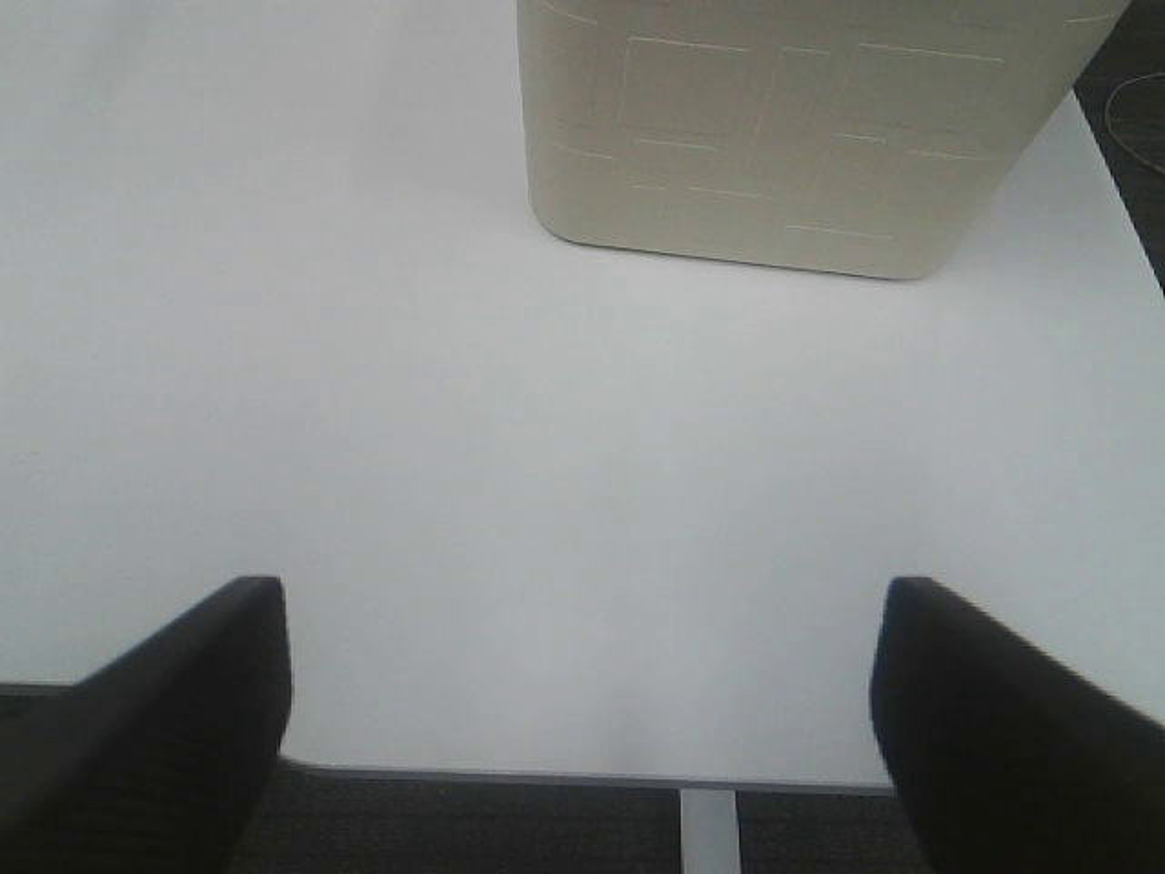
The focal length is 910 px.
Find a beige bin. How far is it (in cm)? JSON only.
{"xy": [801, 126], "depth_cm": 38.1}
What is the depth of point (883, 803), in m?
0.32
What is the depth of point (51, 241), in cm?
46.6
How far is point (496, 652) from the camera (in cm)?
34.7
